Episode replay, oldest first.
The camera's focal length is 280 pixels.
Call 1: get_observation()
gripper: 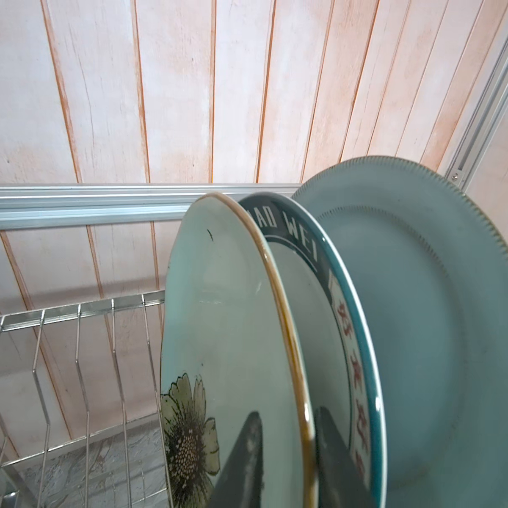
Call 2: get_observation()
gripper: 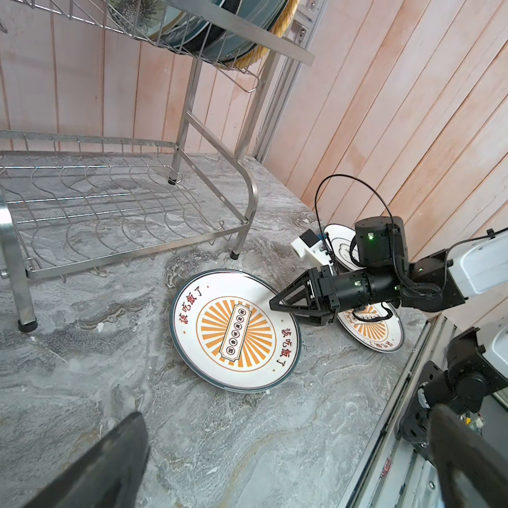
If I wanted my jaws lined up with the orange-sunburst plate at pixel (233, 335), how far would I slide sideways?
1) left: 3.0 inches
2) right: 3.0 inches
1) left: 3.0 inches
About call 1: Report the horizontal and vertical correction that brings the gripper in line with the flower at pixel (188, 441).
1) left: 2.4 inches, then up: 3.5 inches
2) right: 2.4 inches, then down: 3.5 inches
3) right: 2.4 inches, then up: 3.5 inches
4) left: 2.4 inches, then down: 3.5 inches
4) left: 2.4 inches, then down: 3.5 inches
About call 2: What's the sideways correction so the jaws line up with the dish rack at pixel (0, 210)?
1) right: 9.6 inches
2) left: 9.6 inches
2) left: 9.6 inches
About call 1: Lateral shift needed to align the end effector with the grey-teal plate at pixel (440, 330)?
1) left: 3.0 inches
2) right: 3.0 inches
2) right: 3.0 inches
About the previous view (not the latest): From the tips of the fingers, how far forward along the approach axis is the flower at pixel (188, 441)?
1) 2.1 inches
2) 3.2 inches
1) 2.1 inches
